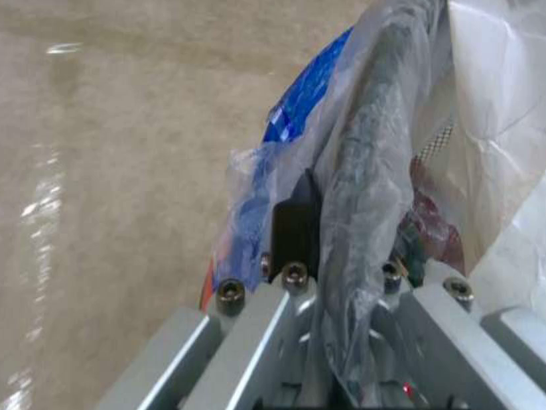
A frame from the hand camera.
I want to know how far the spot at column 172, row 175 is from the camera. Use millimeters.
569mm
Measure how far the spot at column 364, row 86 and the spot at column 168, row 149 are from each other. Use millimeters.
517mm
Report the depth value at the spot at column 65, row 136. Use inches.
20.8in
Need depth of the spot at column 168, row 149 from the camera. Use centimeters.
58.5cm
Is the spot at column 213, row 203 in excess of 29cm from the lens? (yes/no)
Yes
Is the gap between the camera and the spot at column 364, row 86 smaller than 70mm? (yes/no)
No
